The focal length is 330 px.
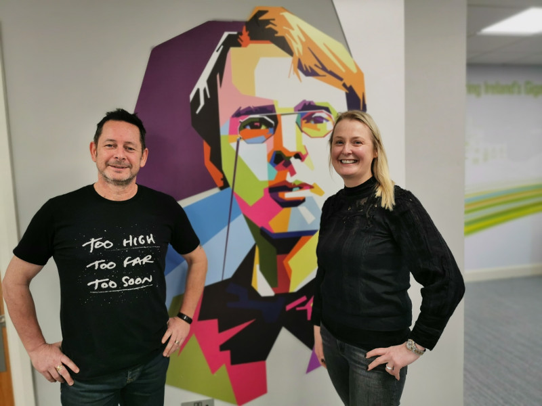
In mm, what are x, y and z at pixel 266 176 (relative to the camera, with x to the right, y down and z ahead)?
(-22, -131, 1650)

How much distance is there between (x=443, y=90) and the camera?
180 centimetres

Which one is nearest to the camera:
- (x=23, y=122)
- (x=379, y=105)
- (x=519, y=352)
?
(x=23, y=122)

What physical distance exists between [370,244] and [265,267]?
0.70 meters

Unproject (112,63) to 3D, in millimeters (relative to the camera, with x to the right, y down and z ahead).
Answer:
(-725, -638, 1506)

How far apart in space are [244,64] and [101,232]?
101cm

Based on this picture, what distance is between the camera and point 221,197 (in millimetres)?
1619

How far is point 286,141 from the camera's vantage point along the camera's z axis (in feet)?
5.44

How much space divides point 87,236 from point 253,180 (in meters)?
0.78

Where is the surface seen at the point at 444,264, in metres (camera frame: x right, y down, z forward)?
(0.55, 0.19, 1.04)

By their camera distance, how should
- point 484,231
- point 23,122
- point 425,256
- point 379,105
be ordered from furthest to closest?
point 484,231 → point 379,105 → point 23,122 → point 425,256

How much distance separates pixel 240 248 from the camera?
5.41 feet

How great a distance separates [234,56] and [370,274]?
46.7 inches

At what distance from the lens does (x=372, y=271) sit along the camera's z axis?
43.7 inches

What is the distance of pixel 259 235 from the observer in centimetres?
166

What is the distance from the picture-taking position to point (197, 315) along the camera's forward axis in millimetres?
1630

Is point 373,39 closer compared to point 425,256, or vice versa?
point 425,256

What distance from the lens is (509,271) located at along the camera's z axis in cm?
447

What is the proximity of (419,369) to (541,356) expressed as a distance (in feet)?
5.17

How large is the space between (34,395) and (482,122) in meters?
5.12

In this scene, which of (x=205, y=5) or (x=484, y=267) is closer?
(x=205, y=5)

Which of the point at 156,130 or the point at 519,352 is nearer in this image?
the point at 156,130

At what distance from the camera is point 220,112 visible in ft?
5.24
